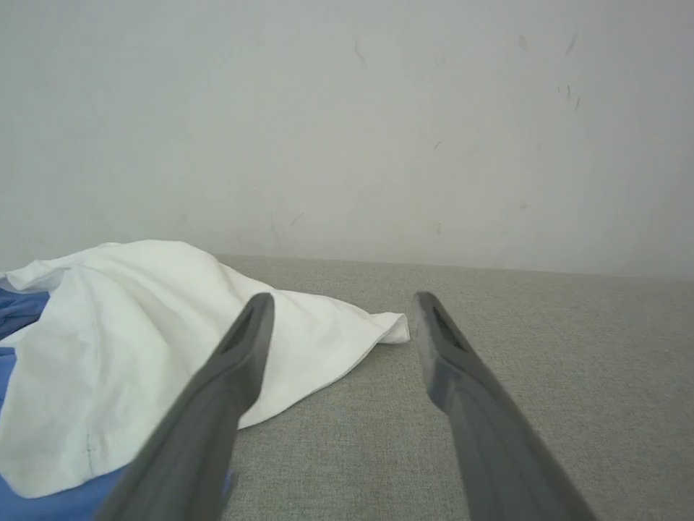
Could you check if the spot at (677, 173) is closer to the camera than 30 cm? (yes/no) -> No
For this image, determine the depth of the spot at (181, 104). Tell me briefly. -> 49.6 cm.
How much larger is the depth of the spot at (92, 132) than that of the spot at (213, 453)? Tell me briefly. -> Around 45.7 cm, I think.
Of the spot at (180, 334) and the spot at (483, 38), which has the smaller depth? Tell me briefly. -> The spot at (180, 334), I think.
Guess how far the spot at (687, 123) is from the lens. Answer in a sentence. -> The depth is 47.7 cm.
